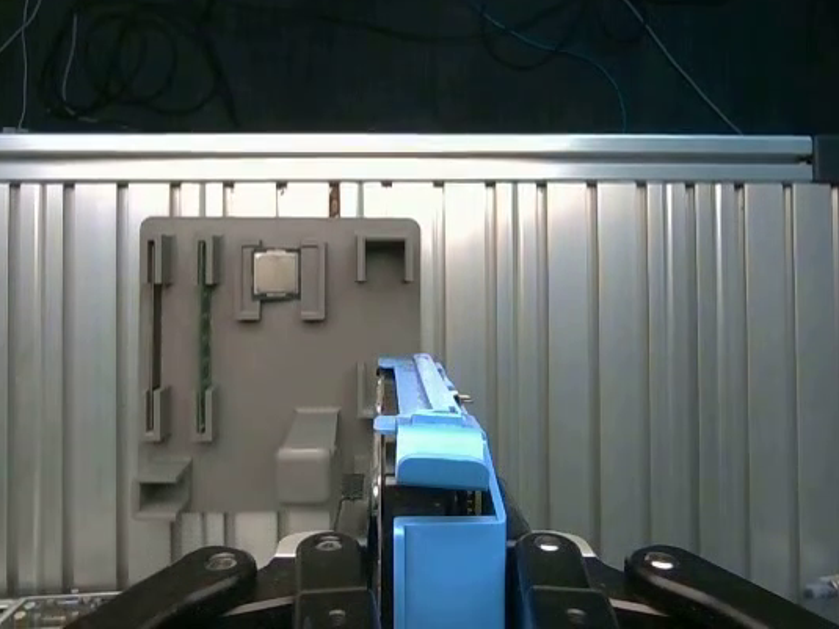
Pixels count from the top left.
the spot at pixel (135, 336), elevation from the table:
0 centimetres
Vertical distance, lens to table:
47 centimetres
